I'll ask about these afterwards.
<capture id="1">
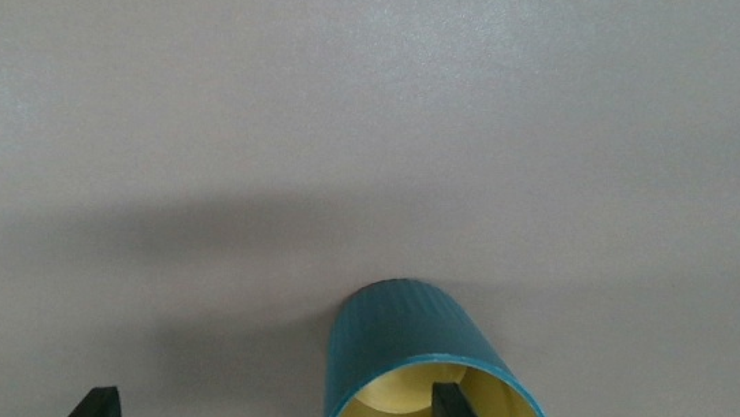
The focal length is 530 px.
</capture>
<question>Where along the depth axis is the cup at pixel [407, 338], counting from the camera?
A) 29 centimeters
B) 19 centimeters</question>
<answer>B</answer>
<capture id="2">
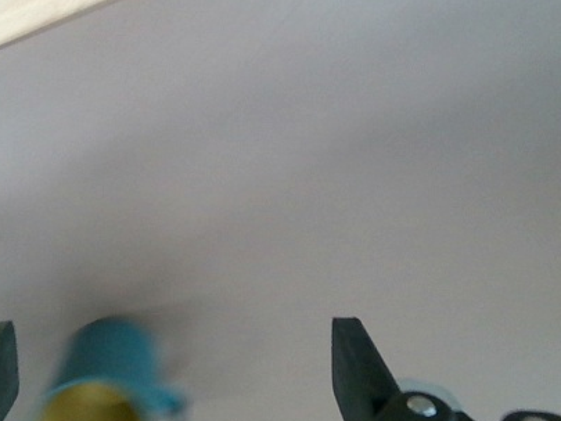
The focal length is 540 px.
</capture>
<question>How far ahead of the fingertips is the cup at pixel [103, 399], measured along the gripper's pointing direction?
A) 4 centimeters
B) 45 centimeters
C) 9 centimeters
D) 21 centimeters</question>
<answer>D</answer>
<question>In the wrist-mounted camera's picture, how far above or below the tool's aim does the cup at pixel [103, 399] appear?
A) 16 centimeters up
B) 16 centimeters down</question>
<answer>B</answer>
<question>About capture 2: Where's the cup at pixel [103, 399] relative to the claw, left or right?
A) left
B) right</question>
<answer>A</answer>
